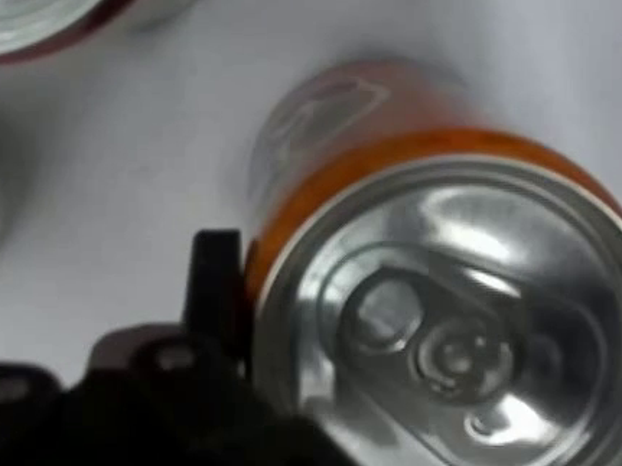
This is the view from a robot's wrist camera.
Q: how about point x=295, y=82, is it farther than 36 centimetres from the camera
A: Nope
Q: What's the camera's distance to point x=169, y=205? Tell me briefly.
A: About 24 centimetres from the camera.
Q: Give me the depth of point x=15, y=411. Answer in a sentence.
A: It's roughly 11 centimetres from the lens.
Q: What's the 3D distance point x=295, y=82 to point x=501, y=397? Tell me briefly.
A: Looks like 11 centimetres.
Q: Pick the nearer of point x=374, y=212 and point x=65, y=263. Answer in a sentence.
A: Point x=374, y=212 is the nearer one.
